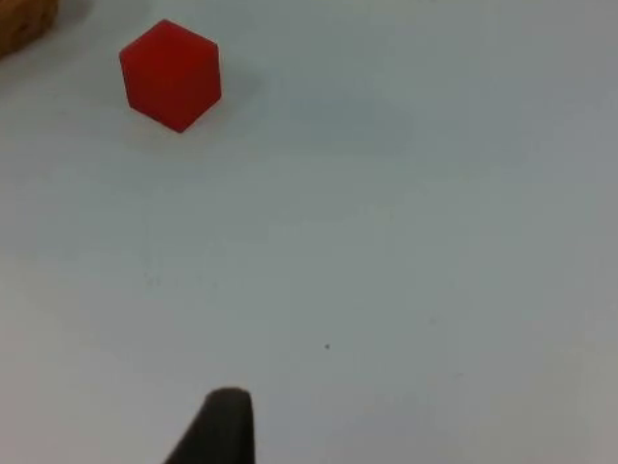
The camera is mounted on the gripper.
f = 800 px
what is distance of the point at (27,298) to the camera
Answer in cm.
Around 46.6 centimeters.

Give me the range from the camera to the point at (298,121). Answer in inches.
About 22.4 inches.

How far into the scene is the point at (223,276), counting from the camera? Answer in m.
The depth is 0.478 meters.

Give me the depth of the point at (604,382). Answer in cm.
The camera is 43.6 centimeters from the point at (604,382).

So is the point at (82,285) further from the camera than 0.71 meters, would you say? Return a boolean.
false

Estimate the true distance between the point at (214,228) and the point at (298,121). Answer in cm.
It comes to 11.4 centimeters.

